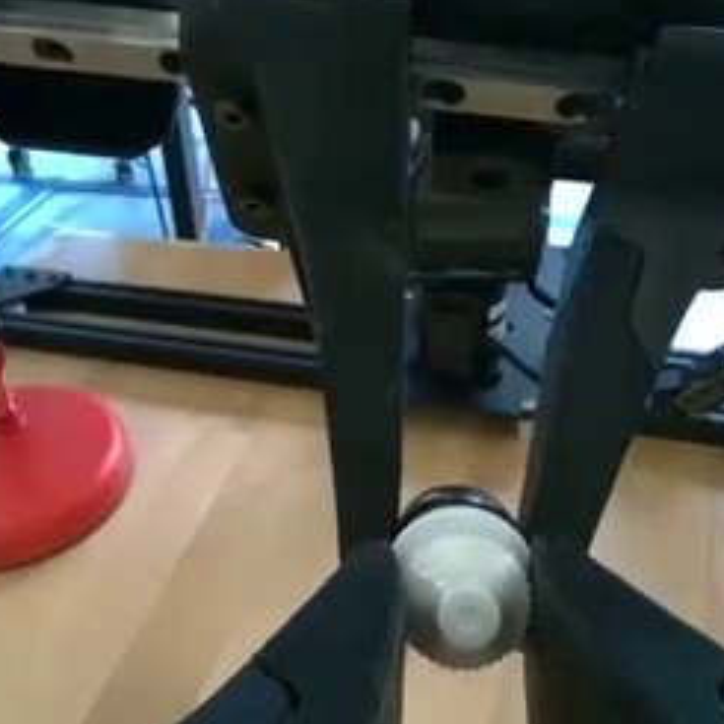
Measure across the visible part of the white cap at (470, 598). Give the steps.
Real size: about 1.8 cm
Edge pixels: (452, 507), (483, 663)
Size in the image = sqrt((483 - 452)^2 + (663 - 507)^2) = 159 px
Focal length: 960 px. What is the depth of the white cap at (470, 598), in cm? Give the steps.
Depth = focal length * real size / size in the image = 960 * 1.8 / 159 = 10.9 cm
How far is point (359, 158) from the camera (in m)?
0.13
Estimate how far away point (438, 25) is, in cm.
14.2
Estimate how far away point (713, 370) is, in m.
0.56
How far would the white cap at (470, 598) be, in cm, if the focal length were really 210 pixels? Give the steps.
Depth = focal length * real size / size in the image = 210 * 1.8 / 159 = 2.4 cm
